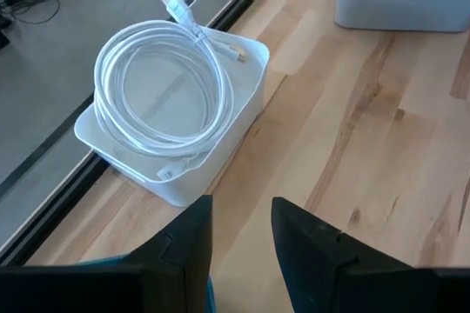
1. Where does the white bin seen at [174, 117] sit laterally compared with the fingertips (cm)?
left: 6.6 centimeters
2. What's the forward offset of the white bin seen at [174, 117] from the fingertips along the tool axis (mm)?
267 millimeters
